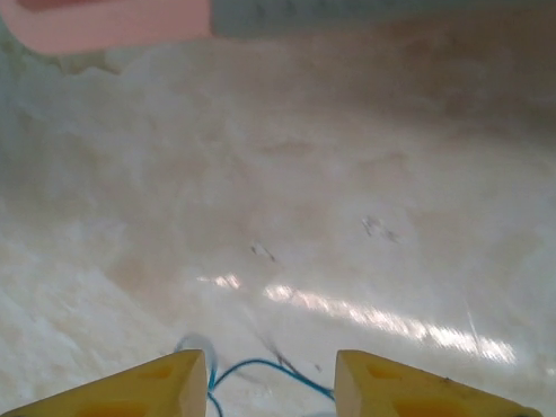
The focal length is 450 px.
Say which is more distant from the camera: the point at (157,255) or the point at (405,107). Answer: point at (157,255)
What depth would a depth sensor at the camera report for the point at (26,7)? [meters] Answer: 0.112
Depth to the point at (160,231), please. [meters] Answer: 0.214
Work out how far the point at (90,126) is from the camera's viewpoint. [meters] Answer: 0.217
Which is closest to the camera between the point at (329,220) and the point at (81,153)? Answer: point at (329,220)
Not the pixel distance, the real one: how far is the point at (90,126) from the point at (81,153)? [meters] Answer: 0.016
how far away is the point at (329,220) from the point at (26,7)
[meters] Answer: 0.124
